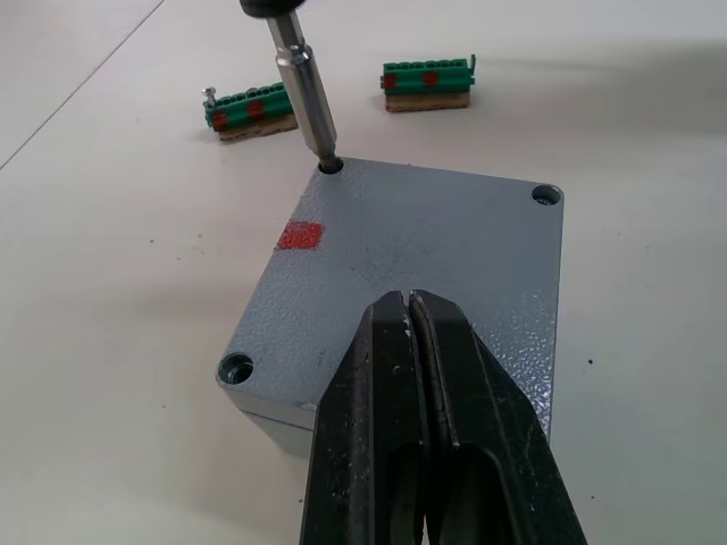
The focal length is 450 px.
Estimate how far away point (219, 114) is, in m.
0.21
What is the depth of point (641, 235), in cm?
17.2
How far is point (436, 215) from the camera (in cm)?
11.7
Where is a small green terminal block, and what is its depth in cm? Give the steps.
Location: (429, 84)
Edge pixels: (383, 89), (473, 80)
Span in pixels = sqrt((473 - 383)**2 + (89 - 80)**2) = 90 px
Actual span ~ 4.6 cm
Distance = focal length * actual span / span in pixels = 450 * 4.6 / 90 = 23.0 cm
